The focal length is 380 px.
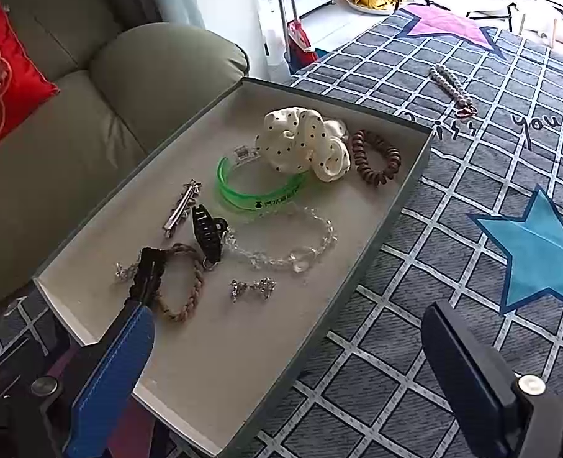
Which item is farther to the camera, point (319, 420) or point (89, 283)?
point (89, 283)

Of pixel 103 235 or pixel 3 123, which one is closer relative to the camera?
pixel 103 235

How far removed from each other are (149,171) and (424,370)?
278 millimetres

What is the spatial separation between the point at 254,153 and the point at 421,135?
14.9 cm

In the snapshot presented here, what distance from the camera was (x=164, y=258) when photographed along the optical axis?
276 millimetres

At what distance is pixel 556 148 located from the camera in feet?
1.024

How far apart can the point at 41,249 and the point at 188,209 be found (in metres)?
0.392

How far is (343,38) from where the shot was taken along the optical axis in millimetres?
1601

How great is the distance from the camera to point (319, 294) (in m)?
0.259

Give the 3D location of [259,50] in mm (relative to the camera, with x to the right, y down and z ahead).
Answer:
(-81, -649, 1290)

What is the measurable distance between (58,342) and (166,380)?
0.350 feet

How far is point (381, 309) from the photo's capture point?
0.815ft

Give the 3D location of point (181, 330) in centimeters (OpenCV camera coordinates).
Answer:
(-7.0, 7.2, 25.6)

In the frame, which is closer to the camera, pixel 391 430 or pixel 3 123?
pixel 391 430

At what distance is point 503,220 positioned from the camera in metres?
0.274

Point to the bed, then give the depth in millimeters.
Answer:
[420, 403], 207 millimeters

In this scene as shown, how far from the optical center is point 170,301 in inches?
10.68

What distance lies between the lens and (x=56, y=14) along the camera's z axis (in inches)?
30.79
